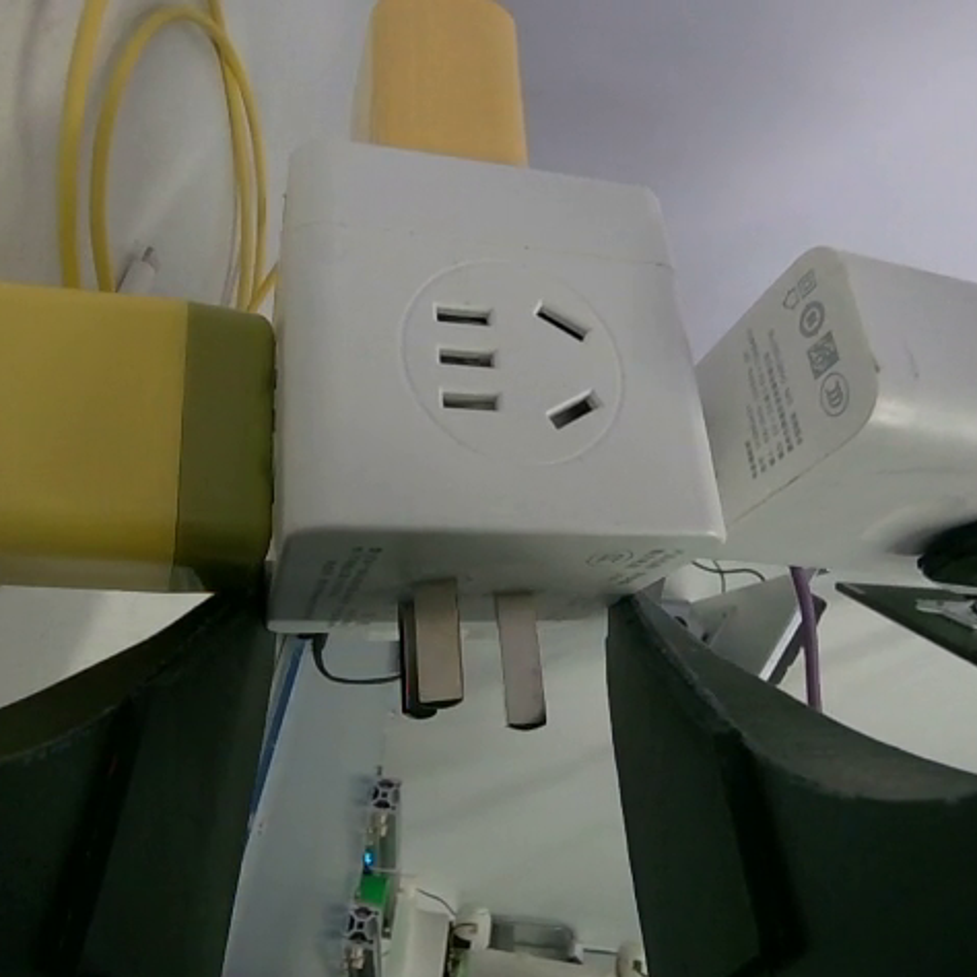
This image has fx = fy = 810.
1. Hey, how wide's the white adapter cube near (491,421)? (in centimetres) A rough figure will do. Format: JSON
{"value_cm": 6}
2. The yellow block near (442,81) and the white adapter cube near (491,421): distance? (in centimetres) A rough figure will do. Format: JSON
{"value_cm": 7}
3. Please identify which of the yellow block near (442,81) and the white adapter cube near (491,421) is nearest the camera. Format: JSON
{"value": "white adapter cube"}
